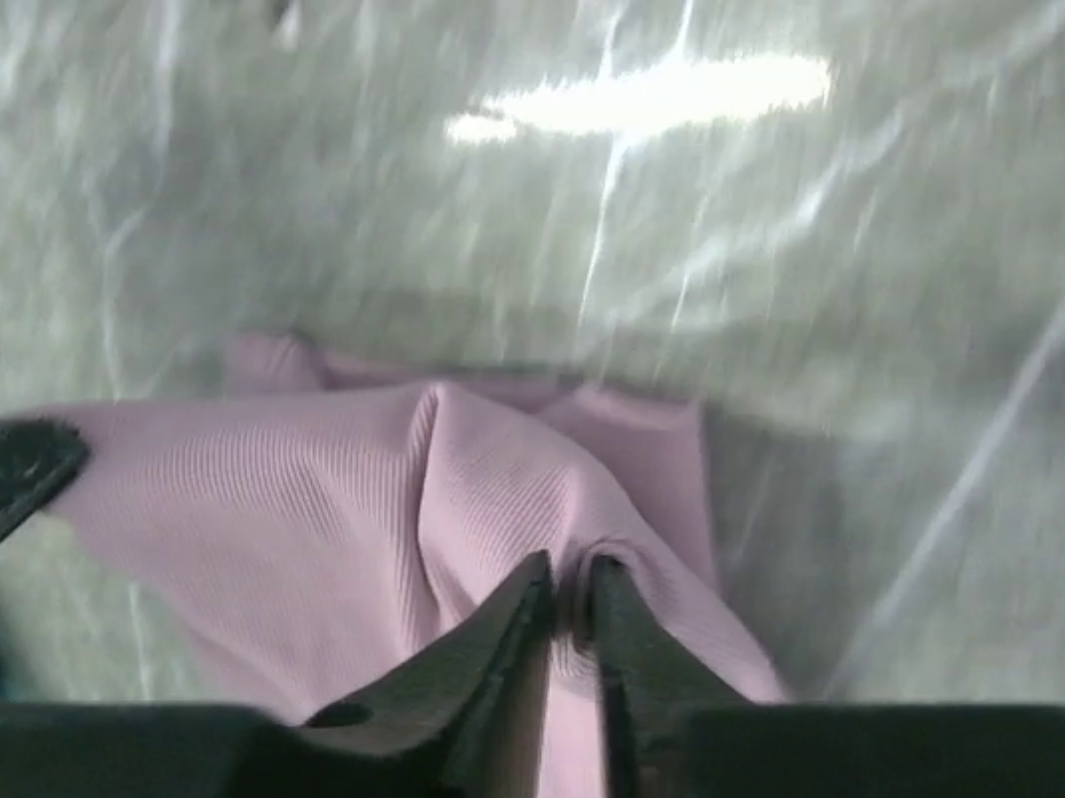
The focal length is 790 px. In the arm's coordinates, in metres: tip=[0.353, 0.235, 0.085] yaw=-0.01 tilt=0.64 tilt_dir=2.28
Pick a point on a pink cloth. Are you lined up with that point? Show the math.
Pink cloth: at (319, 518)
Going straight down, the gripper lands at: (605, 537)
Gap right in the picture: about -0.079 m
Gap up in the picture: about -0.013 m, after correcting for the viewing angle (in raw pixels, the point is above the landing spot)
Picture right, in the arm's axes = (cos(yaw), sin(yaw)) = (cos(-0.01), sin(-0.01)) = (1.000, -0.010)
Picture up, in the arm's axes = (-sin(yaw), cos(yaw)) = (0.010, 1.000)
Move = gap right * picture right + gap up * picture up = -0.079 * (1.000, -0.010) + (-0.013) * (0.010, 1.000) = (-0.079, -0.012) m
Goal = tip + move = (0.353, 0.235) + (-0.079, -0.012) = (0.274, 0.223) m
Length of the move = sqrt((-0.079)^2 + (-0.012)^2) = 0.080 m
Lined up (within 0.02 m)? 0.080 >= 0.02, so no
